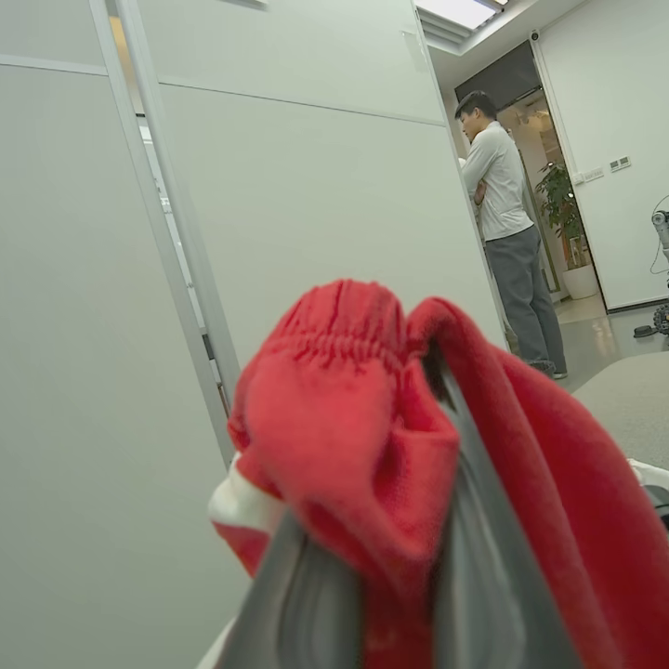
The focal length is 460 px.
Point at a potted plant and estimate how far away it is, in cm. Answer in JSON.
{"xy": [580, 282], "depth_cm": 456.3}
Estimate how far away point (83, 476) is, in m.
0.666
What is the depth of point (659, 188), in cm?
334.4
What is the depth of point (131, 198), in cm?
78.6
